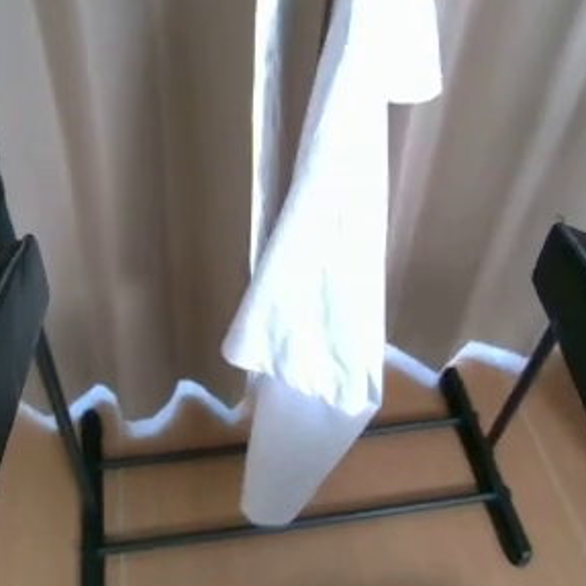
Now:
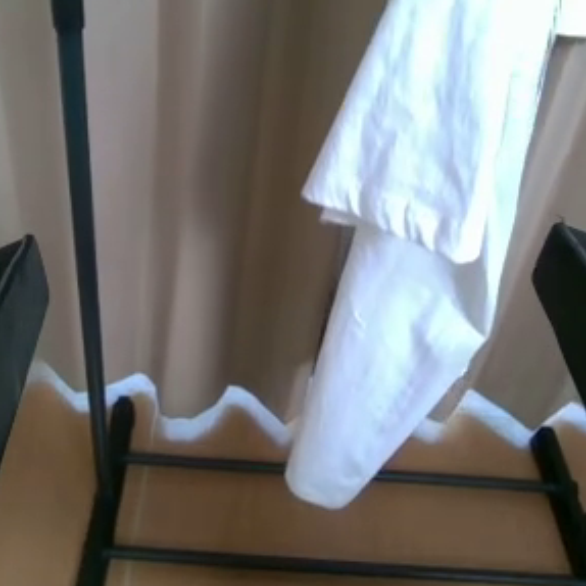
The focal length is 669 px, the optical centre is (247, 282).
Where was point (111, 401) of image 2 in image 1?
[77, 417]
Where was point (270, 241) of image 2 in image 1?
[191, 274]
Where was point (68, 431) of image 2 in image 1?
[46, 450]
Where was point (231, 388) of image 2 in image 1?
[181, 383]
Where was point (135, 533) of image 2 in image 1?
[121, 528]
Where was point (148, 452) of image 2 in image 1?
[119, 456]
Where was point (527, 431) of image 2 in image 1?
[435, 373]
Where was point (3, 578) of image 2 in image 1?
out of view
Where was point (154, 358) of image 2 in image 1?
[108, 376]
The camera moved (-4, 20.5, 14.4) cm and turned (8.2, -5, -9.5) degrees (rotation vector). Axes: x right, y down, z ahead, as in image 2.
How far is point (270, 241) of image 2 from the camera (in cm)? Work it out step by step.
Same point in image 1: (191, 274)
Lens distortion: small
Corrected for the turn = (191, 274) rotated by (-8.2, 5, 9.5) degrees = (243, 365)
Disparity in y = 365 - 241 = 124 px
Pixels from centre = 365 - 282 = 83 px
Depth = (focal length * move down - pixels from centre * move ahead) / disparity = (669 * 20.5 - 83 * 14.4) / 124 = (13714.5 - 1195.2) / 124 = 12519.3 / 124 = 101.0 cm
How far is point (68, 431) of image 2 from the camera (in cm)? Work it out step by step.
Same point in image 1: (46, 450)
Lens distortion: small
Corrected for the turn = (46, 450) rotated by (-8.2, 5, 9.5) degrees = (68, 518)
Disparity in y = 518 - 431 = 87 px
Pixels from centre = 518 - 282 = 236 px
Depth = (focal length * move down - pixels from centre * move ahead) / disparity = (669 * 20.5 - 236 * 14.4) / 87 = (13714.5 - 3398.4) / 87 = 10316.1 / 87 = 118.6 cm
